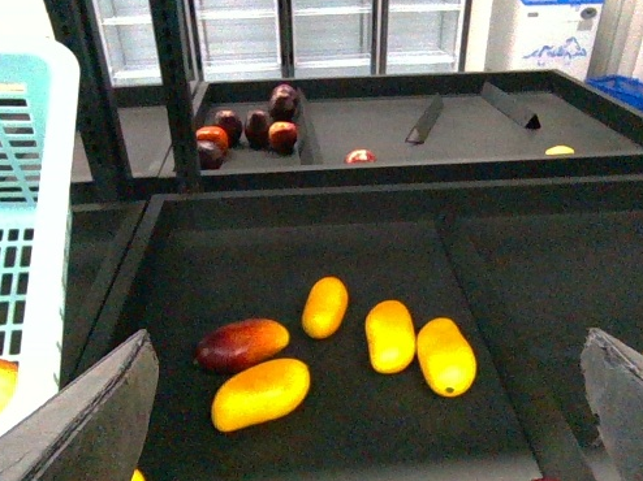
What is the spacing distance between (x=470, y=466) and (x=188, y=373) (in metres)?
0.349

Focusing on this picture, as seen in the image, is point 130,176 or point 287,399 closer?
point 287,399

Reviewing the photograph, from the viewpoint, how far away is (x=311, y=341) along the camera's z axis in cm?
72.6

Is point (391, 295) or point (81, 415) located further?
point (391, 295)

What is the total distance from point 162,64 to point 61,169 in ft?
1.729

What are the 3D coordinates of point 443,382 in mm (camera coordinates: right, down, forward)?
(147, 172, 631)

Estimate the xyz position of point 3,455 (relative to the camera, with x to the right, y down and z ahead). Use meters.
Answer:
(-0.042, 0.028, 0.068)

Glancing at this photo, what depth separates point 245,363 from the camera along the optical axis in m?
0.656

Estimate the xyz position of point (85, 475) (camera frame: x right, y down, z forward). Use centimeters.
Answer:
(-3.5, 3.5, 7.6)

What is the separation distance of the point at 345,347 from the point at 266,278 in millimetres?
183

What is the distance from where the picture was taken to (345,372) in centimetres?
67.9

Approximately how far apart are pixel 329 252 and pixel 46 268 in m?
0.586

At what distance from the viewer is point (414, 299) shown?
791 millimetres

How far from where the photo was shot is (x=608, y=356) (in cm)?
9.2

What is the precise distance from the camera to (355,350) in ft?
2.338

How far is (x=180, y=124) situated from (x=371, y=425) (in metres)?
0.563

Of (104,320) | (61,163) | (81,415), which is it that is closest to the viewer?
(81,415)

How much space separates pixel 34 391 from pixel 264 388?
0.335m

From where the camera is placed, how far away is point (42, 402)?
295mm

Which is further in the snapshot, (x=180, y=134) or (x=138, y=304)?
(x=180, y=134)

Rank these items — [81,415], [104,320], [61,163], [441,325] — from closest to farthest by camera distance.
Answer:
[81,415] < [61,163] < [104,320] < [441,325]

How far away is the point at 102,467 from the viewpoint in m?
0.080

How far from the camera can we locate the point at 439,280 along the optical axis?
2.704ft
